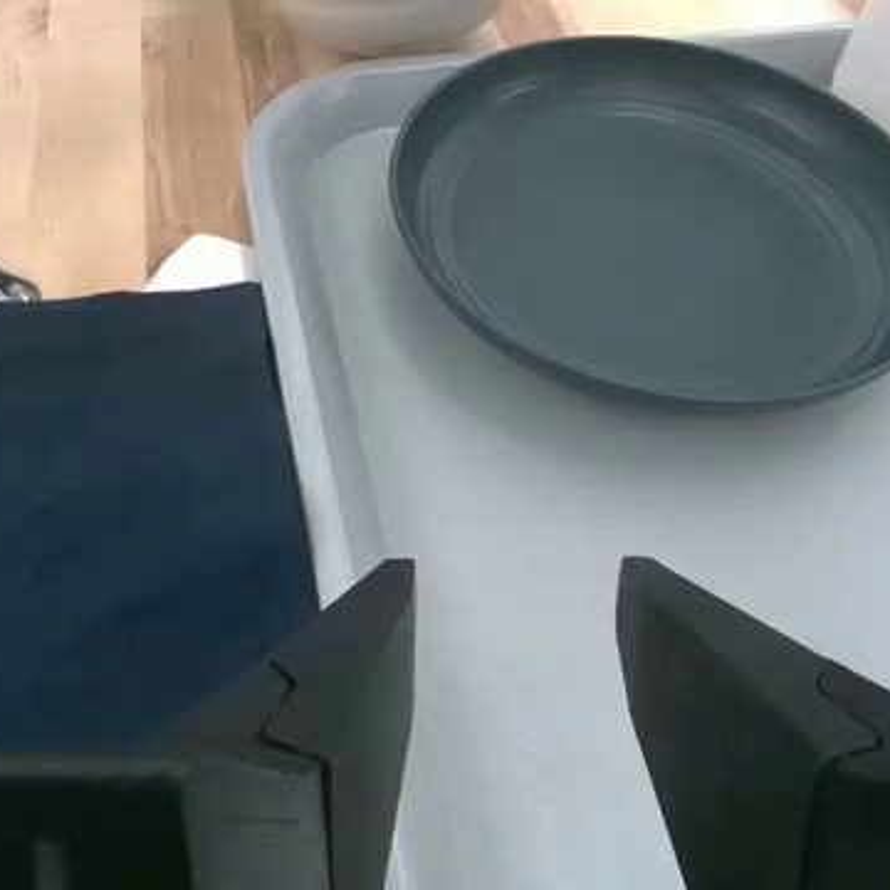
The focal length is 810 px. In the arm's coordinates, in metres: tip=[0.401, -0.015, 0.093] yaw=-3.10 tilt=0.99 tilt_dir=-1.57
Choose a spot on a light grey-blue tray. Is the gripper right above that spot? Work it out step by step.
Light grey-blue tray: at (686, 545)
Going straight down, the gripper lands at: (456, 787)
Offset right in the picture ≈ 0.069 m
Offset up in the picture ≈ 0.069 m
Picture right, in the arm's axes = (cos(yaw), sin(yaw)) = (cos(-3.10), sin(-3.10)) = (-0.999, -0.042)
Picture up, in the arm's axes = (-sin(yaw), cos(yaw)) = (0.042, -0.999)
Move = offset right × picture right + offset up × picture up = 0.069 × (-0.999, -0.042) + 0.069 × (0.042, -0.999) = (-0.066, -0.072) m
Goal = tip + move = (0.401, -0.015) + (-0.066, -0.072) = (0.335, -0.087) m
Distance to move = √((-0.066)² + (-0.072)²) = 0.098 m
Lined up (within 0.02 m)? 0.098 ≥ 0.02, so no
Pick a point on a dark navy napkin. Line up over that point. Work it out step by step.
Dark navy napkin: at (70, 495)
Going straight down, the gripper lands at: (456, 787)
Offset right in the picture ≈ -0.108 m
Offset up in the picture ≈ 0.073 m
Picture right, in the arm's axes = (cos(yaw), sin(yaw)) = (cos(-3.10), sin(-3.10)) = (-0.999, -0.042)
Picture up, in the arm's axes = (-sin(yaw), cos(yaw)) = (0.042, -0.999)
Move = offset right × picture right + offset up × picture up = -0.108 × (-0.999, -0.042) + 0.073 × (0.042, -0.999) = (0.111, -0.068) m
Goal = tip + move = (0.401, -0.015) + (0.111, -0.068) = (0.512, -0.083) m
Distance to move = √(0.111² + (-0.068)²) = 0.130 m
Lined up to begin with (within 0.02 m)? 0.130 ≥ 0.02, so no
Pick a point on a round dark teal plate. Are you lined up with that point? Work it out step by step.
Round dark teal plate: at (673, 211)
Going straight down, the gripper lands at: (456, 787)
Offset right in the picture ≈ 0.087 m
Offset up in the picture ≈ 0.214 m
Picture right, in the arm's axes = (cos(yaw), sin(yaw)) = (cos(-3.10), sin(-3.10)) = (-0.999, -0.042)
Picture up, in the arm's axes = (-sin(yaw), cos(yaw)) = (0.042, -0.999)
Move = offset right × picture right + offset up × picture up = 0.087 × (-0.999, -0.042) + 0.214 × (0.042, -0.999) = (-0.078, -0.217) m
Goal = tip + move = (0.401, -0.015) + (-0.078, -0.217) = (0.323, -0.232) m
Distance to move = √((-0.078)² + (-0.217)²) = 0.231 m
Lined up (within 0.02 m)? 0.231 ≥ 0.02, so no
